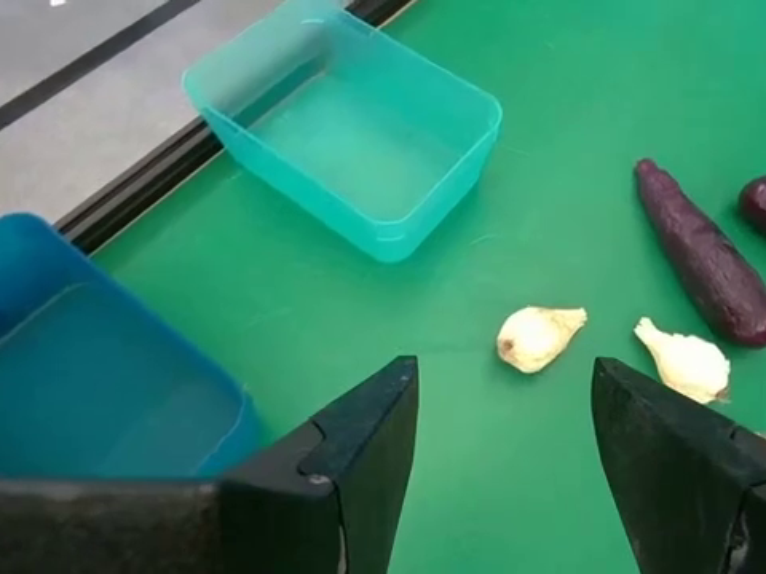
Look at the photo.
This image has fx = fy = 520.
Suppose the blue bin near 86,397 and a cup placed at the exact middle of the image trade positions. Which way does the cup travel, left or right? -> Left.
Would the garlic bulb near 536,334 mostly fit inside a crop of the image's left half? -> No.
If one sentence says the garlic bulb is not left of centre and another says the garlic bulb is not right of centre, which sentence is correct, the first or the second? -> The first.
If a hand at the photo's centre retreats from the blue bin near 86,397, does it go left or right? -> Right.
